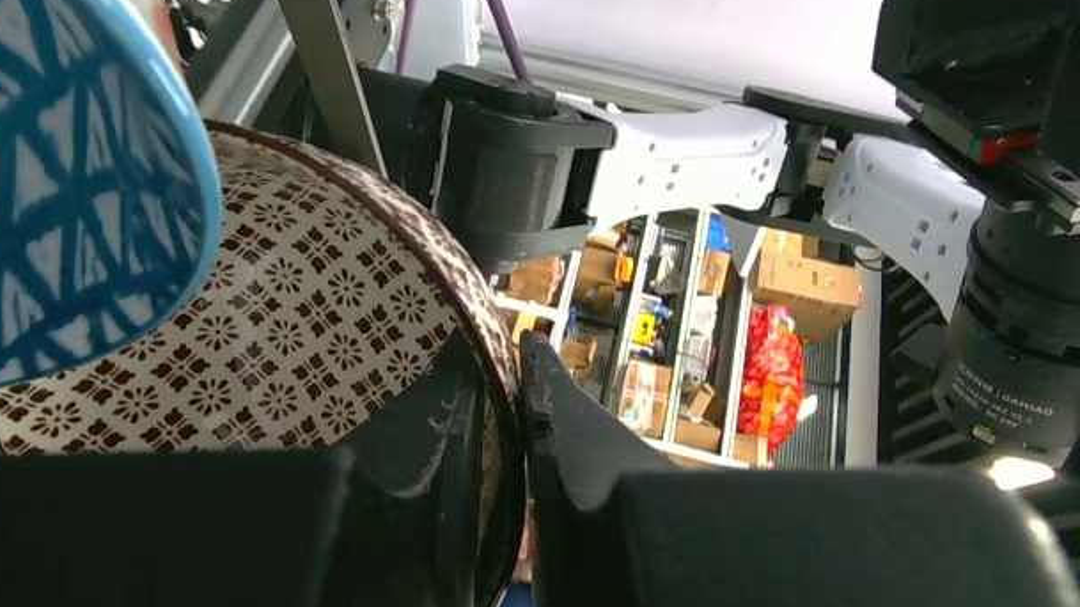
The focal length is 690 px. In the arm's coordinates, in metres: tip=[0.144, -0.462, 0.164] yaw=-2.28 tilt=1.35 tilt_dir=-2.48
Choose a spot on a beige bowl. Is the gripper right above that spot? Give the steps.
Beige bowl: at (281, 332)
Spot straight below the gripper: (392, 313)
Error right in the picture ≈ -0.008 m
Error up in the picture ≈ -0.008 m
Picture right, in the arm's axes = (cos(yaw), sin(yaw)) = (cos(-2.28), sin(-2.28)) = (-0.651, -0.759)
Picture up, in the arm's axes = (-sin(yaw), cos(yaw)) = (0.759, -0.651)
Move = error right * picture right + error up * picture up = -0.008 * (-0.651, -0.759) + (-0.008) * (0.759, -0.651) = (-0.001, 0.011) m
Goal = tip + move = (0.144, -0.462) + (-0.001, 0.011) = (0.143, -0.451) m
Distance to move = sqrt((-0.001)^2 + 0.011^2) = 0.011 m
Lined up (within 0.02 m)? 0.011 < 0.02, so yes
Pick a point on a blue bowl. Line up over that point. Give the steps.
Blue bowl: at (54, 139)
Spot straight below the gripper: (392, 313)
Error right in the picture ≈ -0.023 m
Error up in the picture ≈ 0.085 m
Picture right, in the arm's axes = (cos(yaw), sin(yaw)) = (cos(-2.28), sin(-2.28)) = (-0.651, -0.759)
Picture up, in the arm's axes = (-sin(yaw), cos(yaw)) = (0.759, -0.651)
Move = error right * picture right + error up * picture up = -0.023 * (-0.651, -0.759) + 0.085 * (0.759, -0.651) = (0.079, -0.038) m
Goal = tip + move = (0.144, -0.462) + (0.079, -0.038) = (0.223, -0.500) m
Distance to move = sqrt(0.079^2 + (-0.038)^2) = 0.088 m
Already lined up (within 0.02 m)? 0.088 >= 0.02, so no
